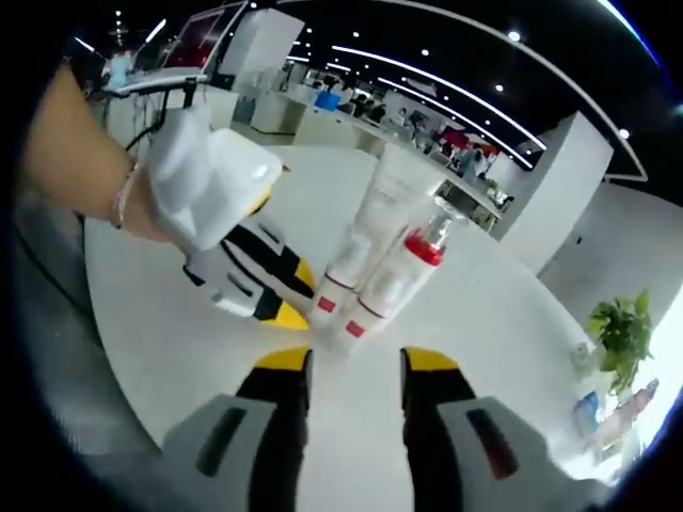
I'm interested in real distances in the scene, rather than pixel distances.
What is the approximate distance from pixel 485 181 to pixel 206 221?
4.020 m

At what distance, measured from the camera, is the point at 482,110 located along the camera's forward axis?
362.5 centimetres

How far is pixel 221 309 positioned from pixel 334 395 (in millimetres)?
140

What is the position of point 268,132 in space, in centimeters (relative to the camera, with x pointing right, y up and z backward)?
(-141.0, 195.2, -315.6)

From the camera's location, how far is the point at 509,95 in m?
2.415

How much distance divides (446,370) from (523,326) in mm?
544

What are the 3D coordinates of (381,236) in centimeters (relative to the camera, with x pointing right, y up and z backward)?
(2.6, 1.3, -20.4)

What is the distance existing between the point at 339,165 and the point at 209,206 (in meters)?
0.662

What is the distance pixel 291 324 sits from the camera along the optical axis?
0.188 meters

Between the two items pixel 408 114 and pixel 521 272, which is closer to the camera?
pixel 521 272

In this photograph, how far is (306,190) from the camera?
469mm

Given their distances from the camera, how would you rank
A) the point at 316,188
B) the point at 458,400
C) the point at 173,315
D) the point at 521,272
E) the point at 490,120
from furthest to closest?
the point at 490,120
the point at 521,272
the point at 316,188
the point at 173,315
the point at 458,400

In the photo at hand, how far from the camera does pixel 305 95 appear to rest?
2694 millimetres

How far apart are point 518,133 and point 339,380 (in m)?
5.627

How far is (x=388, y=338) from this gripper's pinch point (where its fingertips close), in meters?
0.144

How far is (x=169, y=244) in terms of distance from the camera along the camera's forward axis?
21.1 centimetres

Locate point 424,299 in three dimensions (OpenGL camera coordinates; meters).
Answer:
(0.116, -0.080, -0.347)

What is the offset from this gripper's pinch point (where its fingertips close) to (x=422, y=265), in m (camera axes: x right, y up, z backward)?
(0.047, 0.043, -0.055)

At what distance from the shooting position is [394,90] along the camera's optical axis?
429.7 cm

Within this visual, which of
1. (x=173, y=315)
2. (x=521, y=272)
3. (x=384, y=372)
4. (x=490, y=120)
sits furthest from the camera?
(x=490, y=120)

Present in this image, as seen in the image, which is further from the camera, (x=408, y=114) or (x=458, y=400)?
(x=408, y=114)

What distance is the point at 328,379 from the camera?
189mm

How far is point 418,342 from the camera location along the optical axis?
27.0 centimetres

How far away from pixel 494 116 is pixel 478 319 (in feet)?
17.419

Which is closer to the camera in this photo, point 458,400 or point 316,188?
point 458,400

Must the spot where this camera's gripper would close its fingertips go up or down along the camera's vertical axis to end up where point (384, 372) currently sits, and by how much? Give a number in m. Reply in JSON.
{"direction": "down", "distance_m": 0.079}

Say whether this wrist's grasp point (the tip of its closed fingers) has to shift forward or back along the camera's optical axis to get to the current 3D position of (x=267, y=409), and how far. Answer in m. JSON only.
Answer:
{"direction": "back", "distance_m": 0.073}
